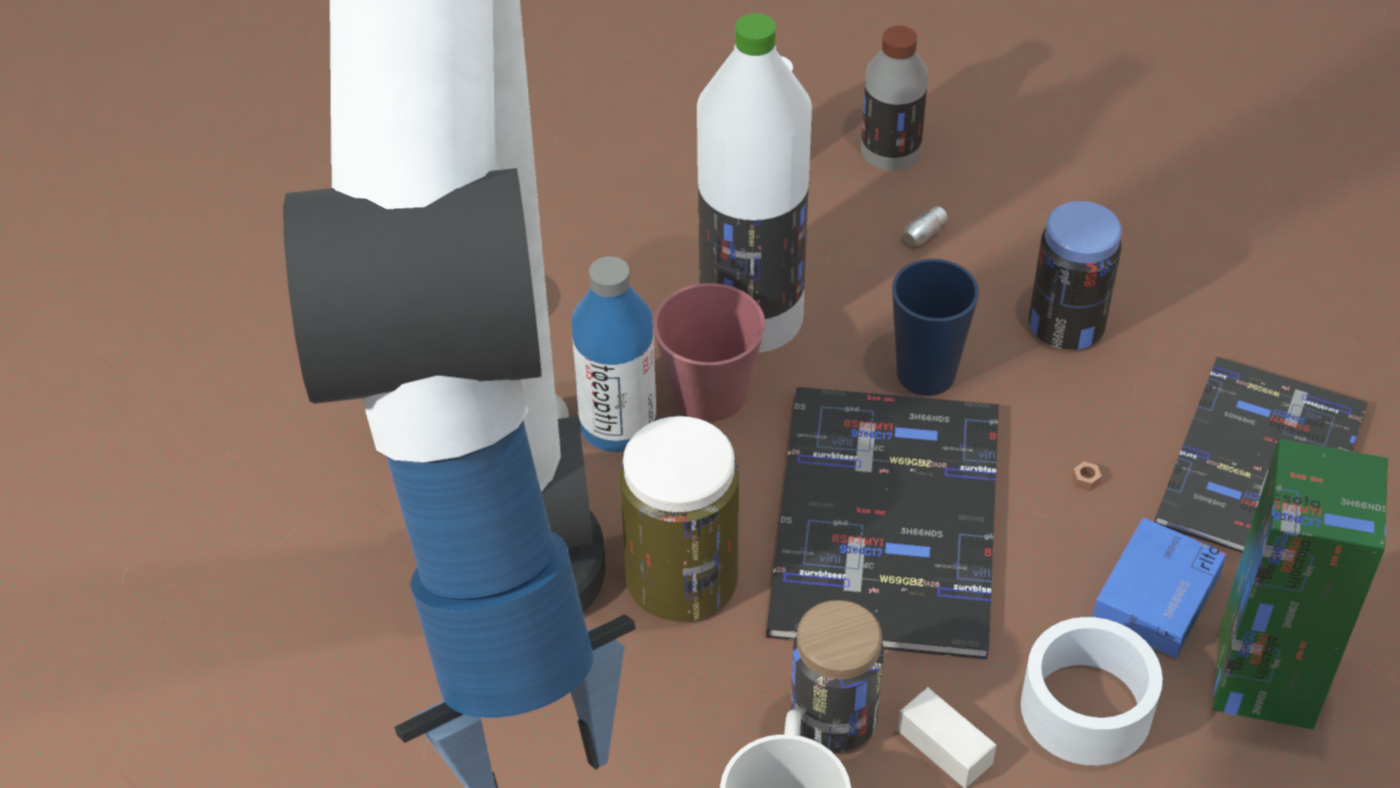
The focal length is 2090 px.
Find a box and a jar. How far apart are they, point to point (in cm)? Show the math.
Box: at (1160, 586), depth ≈ 155.5 cm
Jar: at (680, 518), depth ≈ 147.3 cm
Offset in the image plane ≈ 36.0 cm
Depth offset = 155.5 - 147.3 = 8.2 cm
Distance = sqrt(offset in the image plane^2 + depth offset^2) = sqrt(36.0^2 + 8.2^2) = 36.9 cm
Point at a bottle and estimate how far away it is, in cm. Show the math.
Pixel: (613, 358)
Opposite edges: (574, 356), (653, 352)
Span in the image = sqrt((653 - 574)^2 + (356 - 352)^2) = 79 px
True span ≈ 6.1 cm
Depth = focal length * true span / span in the image = 2090 * 6.1 / 79 = 161.4 cm
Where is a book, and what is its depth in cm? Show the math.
Pixel: (890, 517)
Opposite edges: (781, 511), (993, 531)
Span in the image = sqrt((993 - 781)^2 + (531 - 511)^2) = 213 px
True span ≈ 16.4 cm
Depth = focal length * true span / span in the image = 2090 * 16.4 / 213 = 160.9 cm
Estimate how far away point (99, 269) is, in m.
1.822
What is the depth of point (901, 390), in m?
1.722
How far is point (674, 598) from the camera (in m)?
1.544
